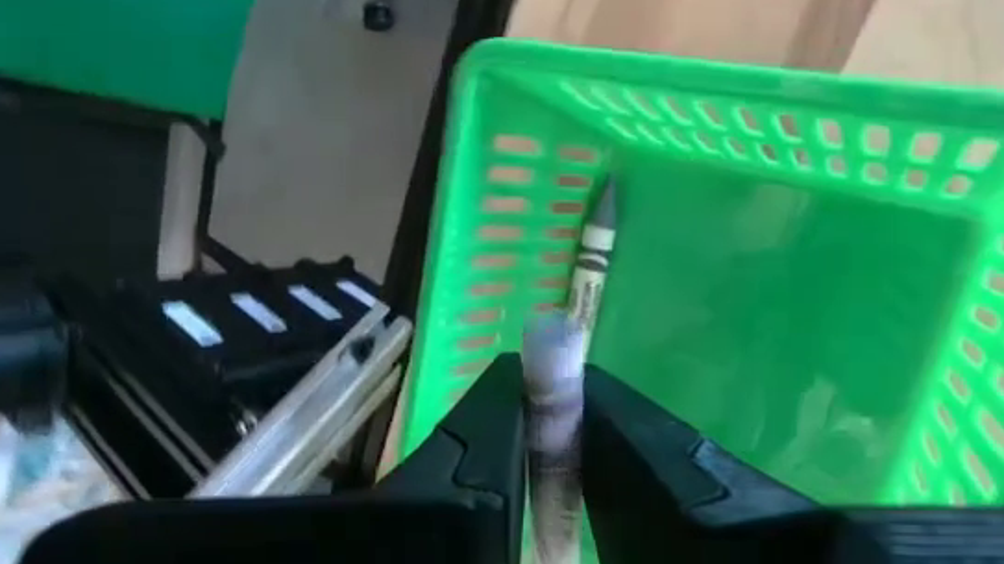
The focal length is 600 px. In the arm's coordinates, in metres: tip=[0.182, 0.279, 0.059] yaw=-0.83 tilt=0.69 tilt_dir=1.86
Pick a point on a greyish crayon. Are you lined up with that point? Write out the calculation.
Greyish crayon: at (563, 348)
Spot straight below the gripper: (684, 336)
Offset right in the picture: about 0.009 m (measured in the arm's xy plane; from this camera angle, the point appears left of the landing spot)
Offset up in the picture: about 0.010 m
Picture right, in the arm's axes = (cos(yaw), sin(yaw)) = (cos(-0.83), sin(-0.83)) = (0.675, -0.738)
Picture up, in the arm's axes = (-sin(yaw), cos(yaw)) = (0.738, 0.675)
Move = offset right * picture right + offset up * picture up = 0.009 * (0.675, -0.738) + 0.010 * (0.738, 0.675) = (0.013, 0.000) m
Goal = tip + move = (0.182, 0.279) + (0.013, 0.000) = (0.195, 0.279) m
Length of the move = sqrt(0.013^2 + 0.000^2) = 0.013 m
Lined up (within 0.02 m)? 0.013 < 0.02, so yes
